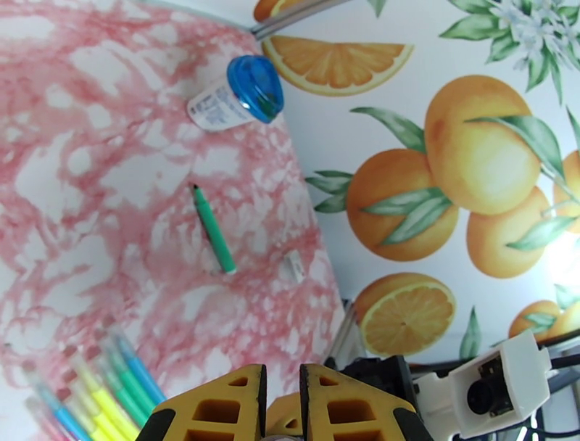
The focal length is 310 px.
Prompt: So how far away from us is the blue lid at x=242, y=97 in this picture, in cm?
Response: It's 33.1 centimetres away.

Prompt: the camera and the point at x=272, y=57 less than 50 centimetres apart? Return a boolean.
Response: false

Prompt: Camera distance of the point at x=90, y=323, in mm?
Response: It's 219 millimetres away.

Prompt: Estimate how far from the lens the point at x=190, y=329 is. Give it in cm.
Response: I'd estimate 32.1 centimetres.

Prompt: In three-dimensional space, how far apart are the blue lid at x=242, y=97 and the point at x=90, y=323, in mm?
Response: It's about 287 millimetres.

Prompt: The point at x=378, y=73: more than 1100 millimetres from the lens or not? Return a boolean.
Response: false

